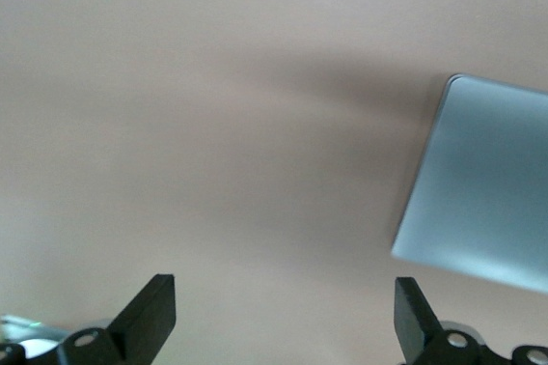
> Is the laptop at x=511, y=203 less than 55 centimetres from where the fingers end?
yes
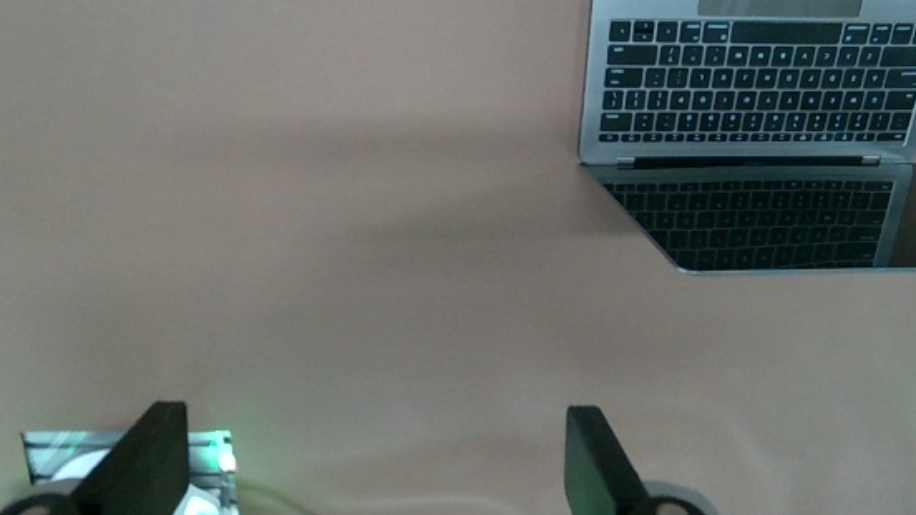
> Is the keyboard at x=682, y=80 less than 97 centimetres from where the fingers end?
yes
